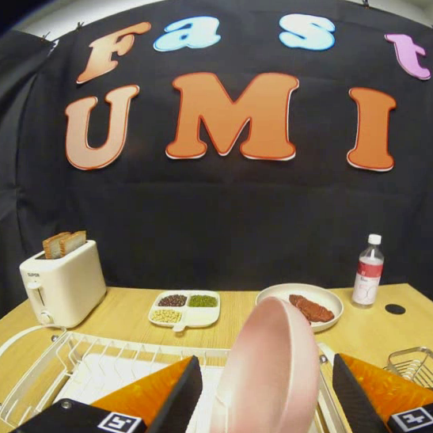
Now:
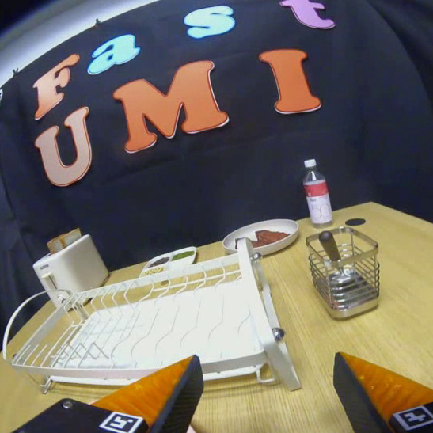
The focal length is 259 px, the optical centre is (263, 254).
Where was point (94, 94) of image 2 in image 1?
[152, 74]
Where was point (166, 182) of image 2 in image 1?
[200, 205]
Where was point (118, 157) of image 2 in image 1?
[154, 157]
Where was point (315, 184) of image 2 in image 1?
[373, 265]
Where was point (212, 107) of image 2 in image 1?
[281, 134]
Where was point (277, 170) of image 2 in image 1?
[326, 228]
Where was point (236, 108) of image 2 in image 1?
[306, 144]
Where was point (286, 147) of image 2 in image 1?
[342, 204]
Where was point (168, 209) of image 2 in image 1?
[191, 235]
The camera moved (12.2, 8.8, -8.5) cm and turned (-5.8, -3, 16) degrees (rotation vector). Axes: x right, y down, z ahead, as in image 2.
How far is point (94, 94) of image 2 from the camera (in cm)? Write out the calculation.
Same point in image 1: (152, 74)
Lens distortion: too large to triangulate
Depth by eye ~ 56.4 cm
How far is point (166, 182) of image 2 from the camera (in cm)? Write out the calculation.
Same point in image 1: (200, 205)
Lens distortion: too large to triangulate
Depth by eye ~ 73.2 cm
